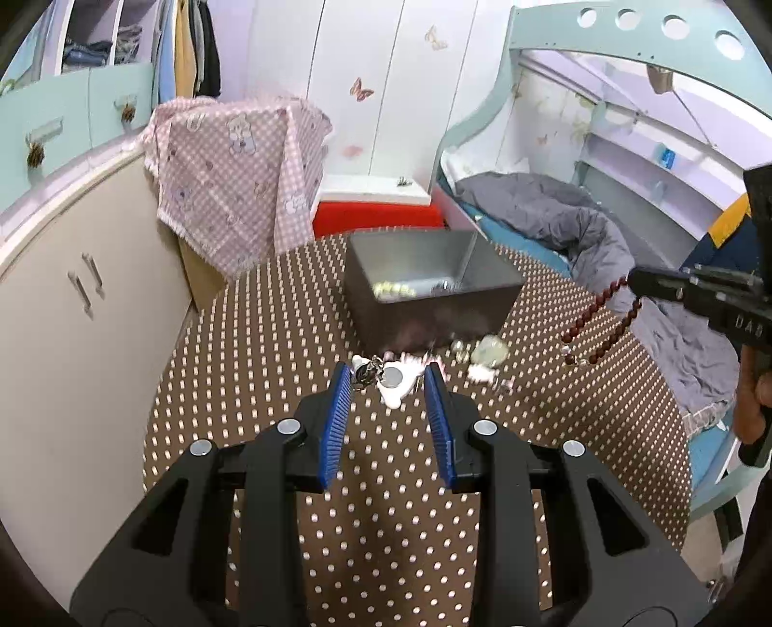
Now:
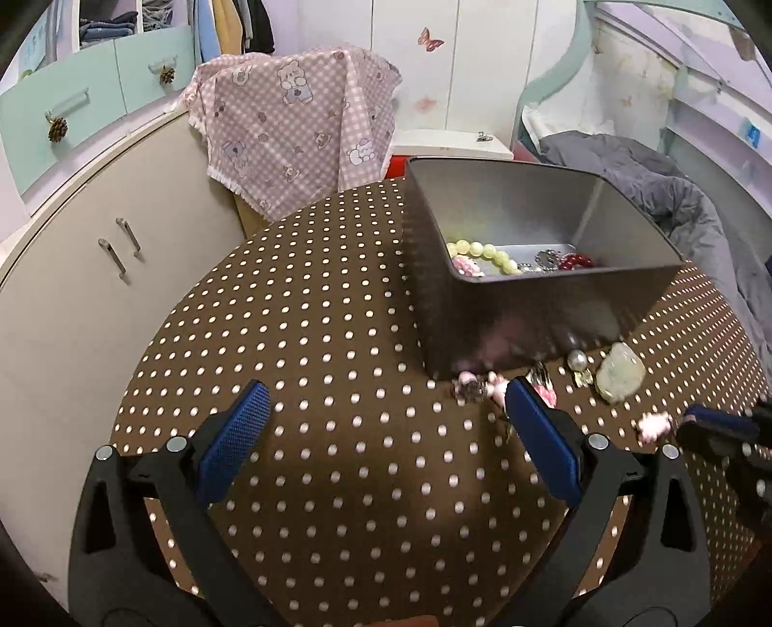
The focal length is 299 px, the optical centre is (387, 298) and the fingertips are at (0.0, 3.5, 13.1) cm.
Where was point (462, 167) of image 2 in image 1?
[381, 237]
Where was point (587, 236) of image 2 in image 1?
[468, 271]
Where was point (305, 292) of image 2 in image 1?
[274, 323]
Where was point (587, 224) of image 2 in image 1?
[468, 264]
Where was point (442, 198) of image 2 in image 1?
[369, 257]
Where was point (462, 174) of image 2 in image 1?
[381, 242]
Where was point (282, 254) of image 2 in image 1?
[253, 298]
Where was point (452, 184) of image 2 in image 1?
[374, 248]
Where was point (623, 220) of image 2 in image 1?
[490, 260]
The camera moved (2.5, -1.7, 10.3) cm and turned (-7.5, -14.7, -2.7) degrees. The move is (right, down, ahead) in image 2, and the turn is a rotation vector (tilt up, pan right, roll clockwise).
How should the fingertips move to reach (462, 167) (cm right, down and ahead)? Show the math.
Match in image 1: (381, 237)
Lens distortion: too large to triangulate
Depth by eye ≈ 15.1 cm
Right of the camera ≈ 4.2 cm
Down from the camera ≈ -7.3 cm
From the fingertips = (right, down, depth) - fingertips = (4.2, -7.3, 15.1) - (0.0, 3.5, 13.1) = (4.2, -10.8, 2.0) cm
Is that point where the fingertips would close? no
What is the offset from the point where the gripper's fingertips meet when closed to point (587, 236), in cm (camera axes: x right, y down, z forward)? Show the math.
Match in image 1: (468, 271)
Lens distortion: too large to triangulate
Depth by eye ≈ 17.9 cm
Right of the camera ≈ 14.6 cm
Down from the camera ≈ -4.5 cm
From the fingertips = (right, down, depth) - fingertips = (14.6, -4.5, 17.9) - (0.0, 3.5, 13.1) = (14.6, -8.0, 4.8) cm
Is that point where the fingertips would close? no
